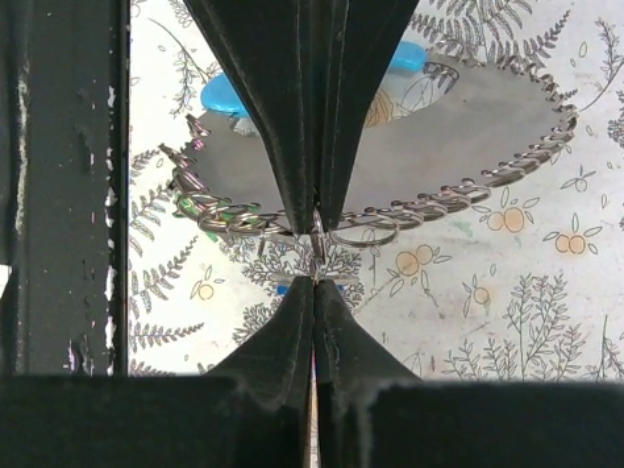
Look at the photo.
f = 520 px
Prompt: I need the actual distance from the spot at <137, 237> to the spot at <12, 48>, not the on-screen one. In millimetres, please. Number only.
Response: 111

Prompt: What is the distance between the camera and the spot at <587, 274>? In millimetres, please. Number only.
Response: 266

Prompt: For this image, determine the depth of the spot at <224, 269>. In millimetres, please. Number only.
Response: 255

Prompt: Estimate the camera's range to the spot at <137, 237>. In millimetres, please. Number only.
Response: 253

